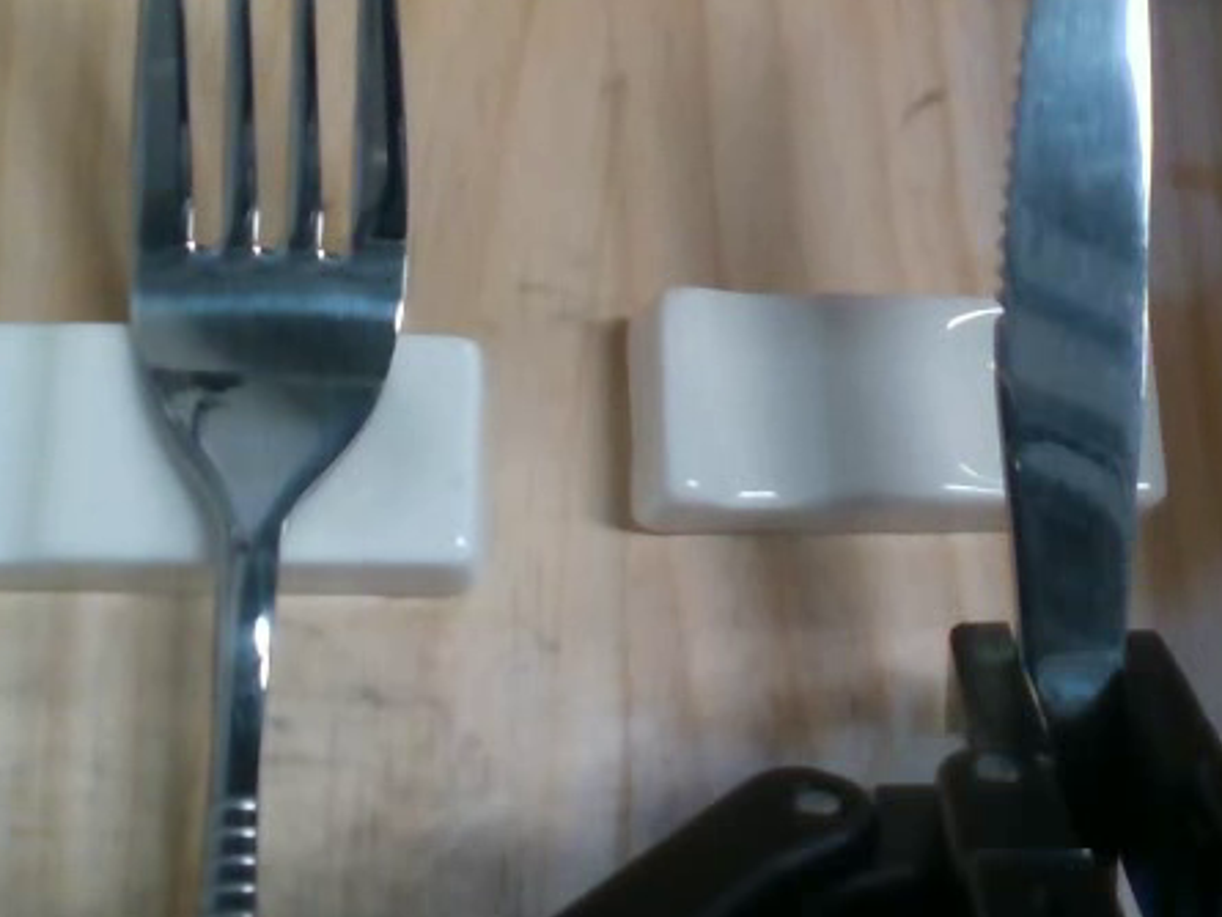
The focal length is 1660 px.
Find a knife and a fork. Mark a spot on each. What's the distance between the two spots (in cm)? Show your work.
Knife: pixel (1080, 344), depth ≈ 16.3 cm
Fork: pixel (264, 317), depth ≈ 20.8 cm
Gap across the image ≈ 9.4 cm
Depth gap = 20.8 - 16.3 = 4.5 cm
Total distance = √(gap across the image² + depth gap²) = √(9.4² + 4.5²) = 10.4 cm
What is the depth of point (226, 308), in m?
0.21
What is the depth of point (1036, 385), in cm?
16.5
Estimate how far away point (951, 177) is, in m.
0.27
